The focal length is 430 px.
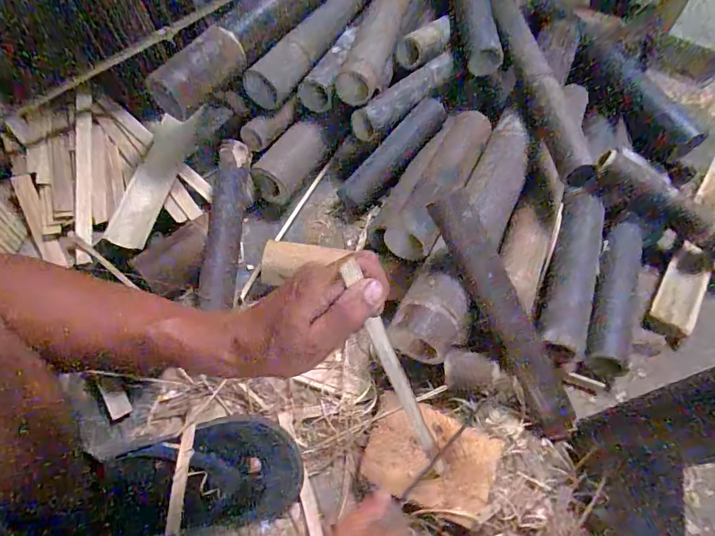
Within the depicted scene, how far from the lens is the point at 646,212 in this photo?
0.753 m

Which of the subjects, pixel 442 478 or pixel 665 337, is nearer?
pixel 442 478

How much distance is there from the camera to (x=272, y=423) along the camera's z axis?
570 mm

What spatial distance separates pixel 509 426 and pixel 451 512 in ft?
0.499

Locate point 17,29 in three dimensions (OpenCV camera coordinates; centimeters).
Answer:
(-45.6, -32.1, 57.1)

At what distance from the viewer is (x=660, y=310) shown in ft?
2.291

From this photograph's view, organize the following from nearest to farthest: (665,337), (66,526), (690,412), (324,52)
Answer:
(66,526)
(690,412)
(665,337)
(324,52)

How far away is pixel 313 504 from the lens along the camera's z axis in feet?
1.774

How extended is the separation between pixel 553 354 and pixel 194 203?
602 mm

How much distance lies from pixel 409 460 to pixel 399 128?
21.25 inches

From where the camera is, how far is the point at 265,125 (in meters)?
0.731

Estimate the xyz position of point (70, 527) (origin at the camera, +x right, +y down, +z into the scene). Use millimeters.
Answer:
(-308, 279, 456)

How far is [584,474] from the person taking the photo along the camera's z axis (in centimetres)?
54.5

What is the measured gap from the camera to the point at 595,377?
628mm

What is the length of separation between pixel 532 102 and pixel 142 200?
74.4 cm

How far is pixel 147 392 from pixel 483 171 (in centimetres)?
57.5

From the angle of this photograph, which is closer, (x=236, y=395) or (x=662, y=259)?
(x=236, y=395)

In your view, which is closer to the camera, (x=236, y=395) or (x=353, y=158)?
(x=236, y=395)

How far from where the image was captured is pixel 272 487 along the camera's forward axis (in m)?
0.541

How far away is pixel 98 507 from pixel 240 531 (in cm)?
16.2

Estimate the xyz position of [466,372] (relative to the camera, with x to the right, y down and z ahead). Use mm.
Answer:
(153, 147, 595)

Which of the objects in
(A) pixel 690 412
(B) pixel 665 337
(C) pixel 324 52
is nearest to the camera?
(A) pixel 690 412

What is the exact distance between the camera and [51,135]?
2.264ft
